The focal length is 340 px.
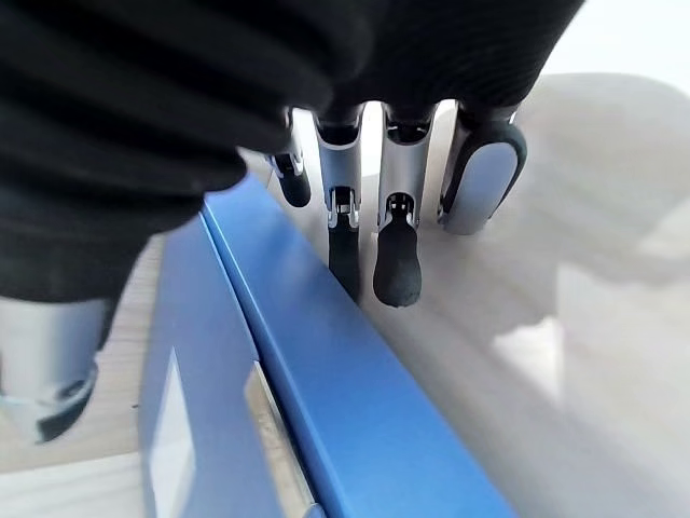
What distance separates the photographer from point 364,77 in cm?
6.9

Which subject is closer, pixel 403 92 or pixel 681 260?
pixel 403 92

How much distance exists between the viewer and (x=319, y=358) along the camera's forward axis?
9.5 cm

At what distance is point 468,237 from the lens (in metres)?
0.13

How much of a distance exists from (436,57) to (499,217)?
0.08 meters

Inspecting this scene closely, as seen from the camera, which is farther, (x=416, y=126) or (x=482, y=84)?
(x=416, y=126)

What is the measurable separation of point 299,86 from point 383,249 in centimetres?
6.3

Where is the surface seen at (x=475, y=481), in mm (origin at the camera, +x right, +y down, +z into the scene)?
(33, 46, 76)

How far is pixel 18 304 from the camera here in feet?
0.22

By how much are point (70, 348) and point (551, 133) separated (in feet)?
0.54

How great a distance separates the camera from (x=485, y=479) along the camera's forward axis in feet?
0.25

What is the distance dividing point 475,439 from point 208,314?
0.11m

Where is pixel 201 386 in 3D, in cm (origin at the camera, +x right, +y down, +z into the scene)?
(-5.5, 4.9, 14.8)

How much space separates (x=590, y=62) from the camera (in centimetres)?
12.0

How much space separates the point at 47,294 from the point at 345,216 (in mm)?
102

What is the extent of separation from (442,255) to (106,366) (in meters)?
0.24

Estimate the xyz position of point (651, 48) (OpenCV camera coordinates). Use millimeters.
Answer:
(103, -72, 105)

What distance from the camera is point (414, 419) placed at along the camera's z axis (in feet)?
0.28

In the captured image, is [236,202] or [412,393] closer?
[412,393]

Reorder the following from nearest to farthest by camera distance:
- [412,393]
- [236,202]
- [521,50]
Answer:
[521,50]
[412,393]
[236,202]

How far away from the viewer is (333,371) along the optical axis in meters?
0.09

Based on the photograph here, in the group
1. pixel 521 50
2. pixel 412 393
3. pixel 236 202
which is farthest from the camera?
pixel 236 202

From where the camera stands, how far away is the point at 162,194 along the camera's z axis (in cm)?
6.6
